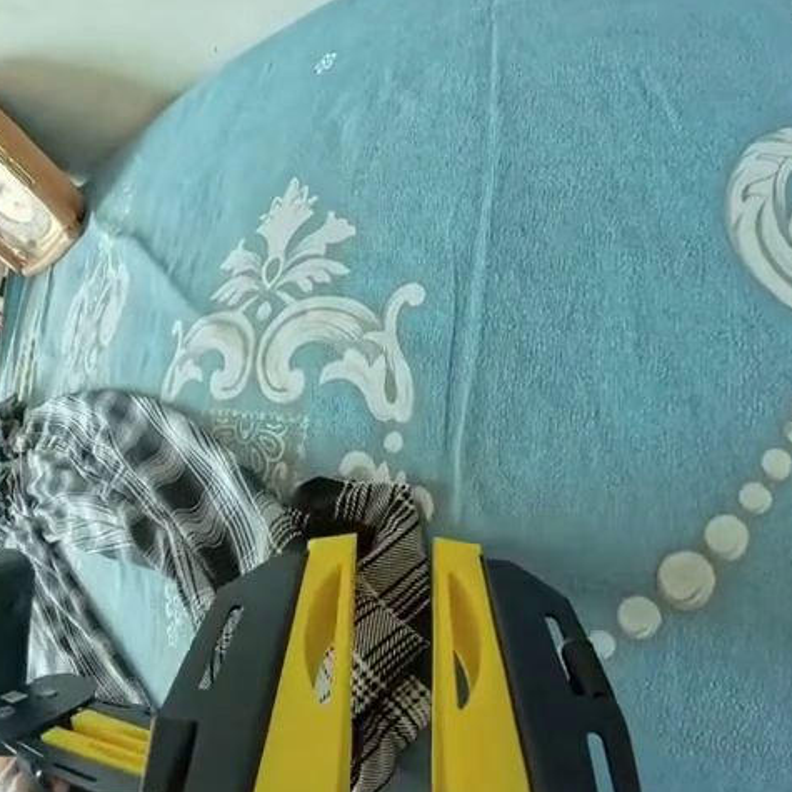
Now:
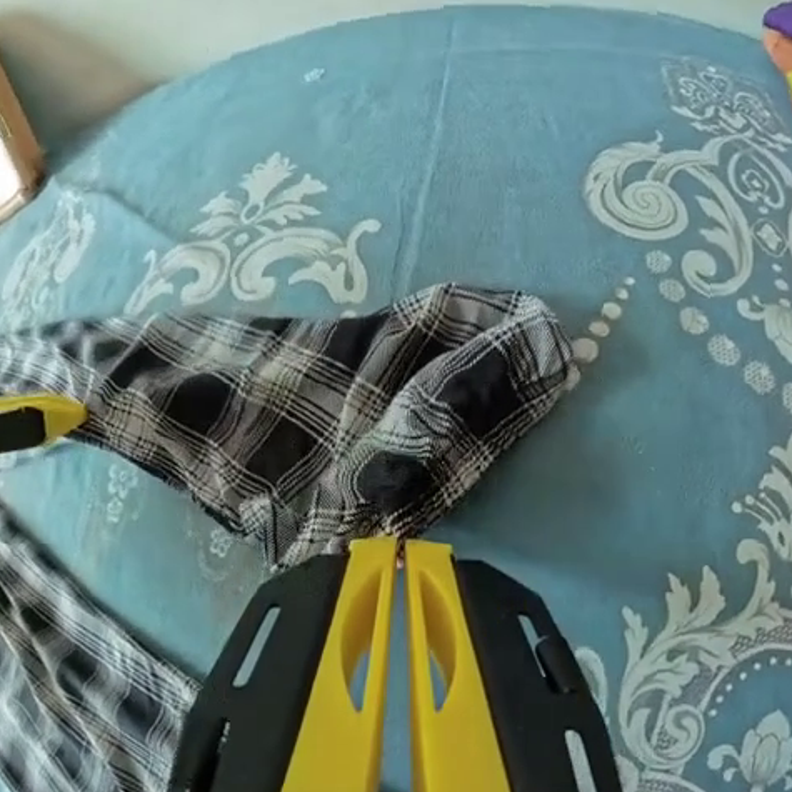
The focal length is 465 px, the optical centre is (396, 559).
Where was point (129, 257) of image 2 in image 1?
[159, 326]
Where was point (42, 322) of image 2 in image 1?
[93, 388]
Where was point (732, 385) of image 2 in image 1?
out of view
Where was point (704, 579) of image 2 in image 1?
out of view
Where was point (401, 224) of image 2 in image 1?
[454, 289]
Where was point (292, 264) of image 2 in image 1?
[321, 352]
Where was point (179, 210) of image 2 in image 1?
[201, 265]
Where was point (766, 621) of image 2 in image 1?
out of view
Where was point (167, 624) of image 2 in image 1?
hidden
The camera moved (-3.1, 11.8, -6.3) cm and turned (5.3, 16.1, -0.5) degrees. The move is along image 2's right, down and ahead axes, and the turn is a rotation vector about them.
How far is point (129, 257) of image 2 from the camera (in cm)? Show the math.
Same point in image 1: (159, 326)
Lens distortion: too large to triangulate
Depth by eye ≈ 34.8 cm
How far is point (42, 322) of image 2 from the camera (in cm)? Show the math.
Same point in image 1: (93, 388)
Lens distortion: too large to triangulate
Depth by eye ≈ 38.7 cm
